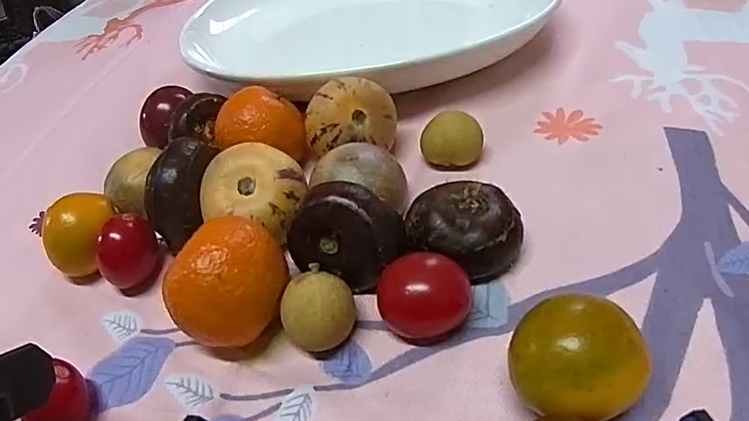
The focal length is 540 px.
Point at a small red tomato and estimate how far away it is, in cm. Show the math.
Position in the image: (423, 291)
Edge pixels: (376, 297), (471, 297)
Size in the image = 471 − 376 = 95 px
Real size ≈ 3.1 cm
Depth = focal length × real size ÷ size in the image = 540 × 3.1 ÷ 95 = 17.6 cm
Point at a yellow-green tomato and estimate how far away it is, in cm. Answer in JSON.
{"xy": [579, 359], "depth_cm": 14.0}
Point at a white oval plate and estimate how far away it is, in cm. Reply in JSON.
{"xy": [399, 13], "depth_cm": 35.5}
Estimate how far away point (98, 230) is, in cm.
20.2
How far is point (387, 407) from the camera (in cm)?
16.8
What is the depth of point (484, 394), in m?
0.170
